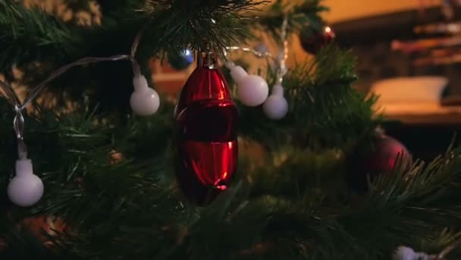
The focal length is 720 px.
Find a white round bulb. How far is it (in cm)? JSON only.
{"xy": [25, 185], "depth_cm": 38.7}
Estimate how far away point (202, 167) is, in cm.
40.3
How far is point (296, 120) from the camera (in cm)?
52.2
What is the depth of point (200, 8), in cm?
36.8
